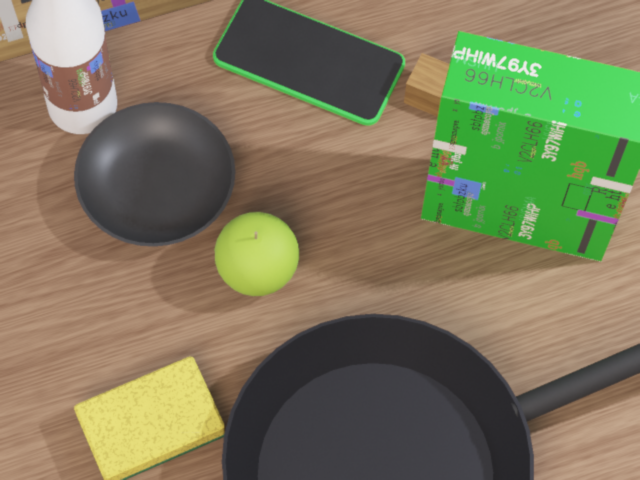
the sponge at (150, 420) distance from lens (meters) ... 1.4
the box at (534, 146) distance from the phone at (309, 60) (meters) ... 0.3
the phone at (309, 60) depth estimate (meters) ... 1.5
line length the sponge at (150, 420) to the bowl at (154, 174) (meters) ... 0.2
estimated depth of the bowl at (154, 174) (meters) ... 1.5
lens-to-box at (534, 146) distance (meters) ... 1.3
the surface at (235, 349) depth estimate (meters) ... 1.4
